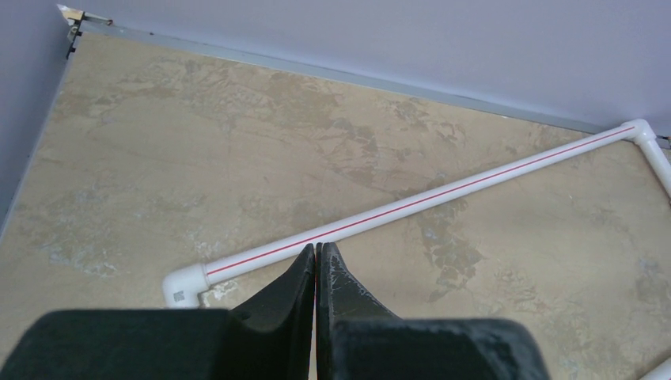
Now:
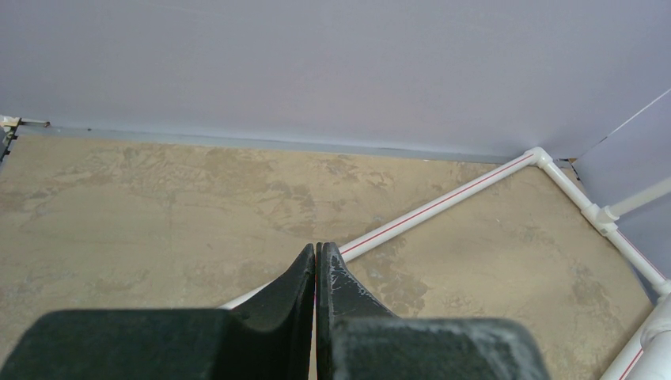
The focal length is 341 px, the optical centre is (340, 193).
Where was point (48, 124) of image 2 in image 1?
[111, 22]
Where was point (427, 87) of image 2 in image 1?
[535, 32]
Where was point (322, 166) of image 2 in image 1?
[391, 108]
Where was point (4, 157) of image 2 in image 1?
[69, 54]
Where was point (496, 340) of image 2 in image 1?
on the gripper
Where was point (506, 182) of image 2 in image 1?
[589, 155]
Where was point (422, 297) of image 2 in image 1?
[474, 265]
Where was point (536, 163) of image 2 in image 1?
[633, 138]
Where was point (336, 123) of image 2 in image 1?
[415, 61]
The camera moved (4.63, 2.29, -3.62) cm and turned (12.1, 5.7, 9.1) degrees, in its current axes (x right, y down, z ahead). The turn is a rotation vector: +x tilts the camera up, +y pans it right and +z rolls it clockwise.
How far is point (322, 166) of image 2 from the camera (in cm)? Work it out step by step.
In image 1: (391, 108)
Lens distortion: small
Corrected for the turn = (391, 108) rotated by (-12.1, -5.7, -9.1) degrees = (348, 178)
Parallax in x = 348 − 322 = 26 px
Pixels from centre = 348 − 340 = 8 px
Depth = (focal length × move right − pixels from centre × move ahead) / parallax = (341 × 4.63 − 8 × (-3.62)) / 26 = (1578.83 − (-28.96)) / 26 = 1607.79 / 26 = 61.8 cm
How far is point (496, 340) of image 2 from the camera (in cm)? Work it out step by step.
In image 1: it moves with the camera, so can't triangulate
Estimated depth ≈ 3.1 cm
